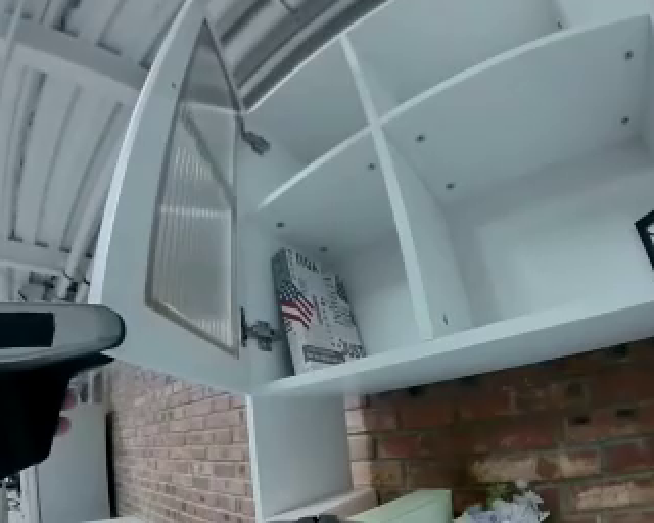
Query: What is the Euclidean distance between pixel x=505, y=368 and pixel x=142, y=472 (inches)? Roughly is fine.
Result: 69
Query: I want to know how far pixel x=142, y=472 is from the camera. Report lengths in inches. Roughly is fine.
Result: 48
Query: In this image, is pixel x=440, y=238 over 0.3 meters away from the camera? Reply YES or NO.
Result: YES
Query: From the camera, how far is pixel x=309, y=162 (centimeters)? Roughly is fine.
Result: 84
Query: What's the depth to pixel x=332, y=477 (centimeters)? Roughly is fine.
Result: 45
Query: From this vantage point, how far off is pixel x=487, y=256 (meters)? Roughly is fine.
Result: 0.51
